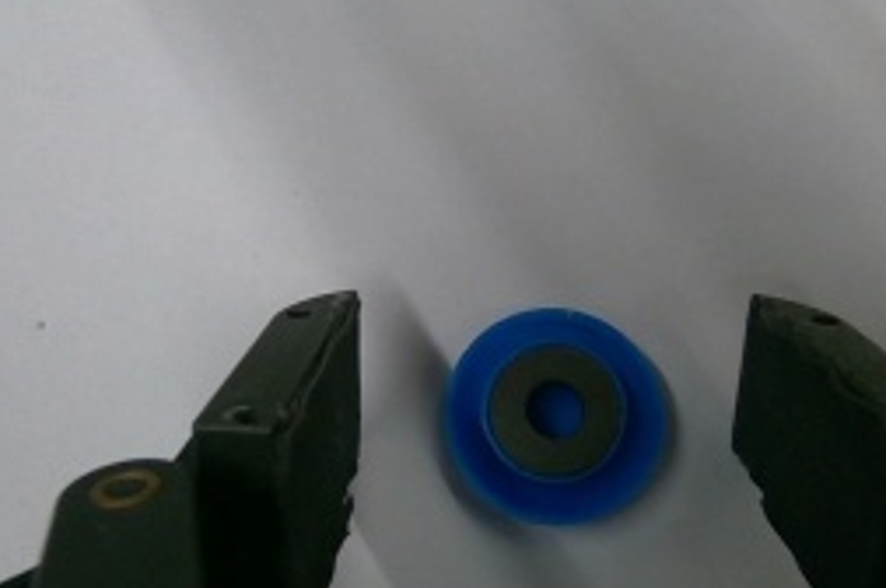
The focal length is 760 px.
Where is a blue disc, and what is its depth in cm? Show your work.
Location: (555, 397)
Opposite edges: (476, 339), (632, 495)
Span in pixels = sqrt((632 - 476)^2 + (495 - 339)^2) = 221 px
Physical span: about 2.9 cm
Distance = focal length * physical span / span in pixels = 760 * 2.9 / 221 = 10.0 cm
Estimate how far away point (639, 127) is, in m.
0.12
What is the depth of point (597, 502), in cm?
9.9
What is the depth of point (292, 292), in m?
0.12
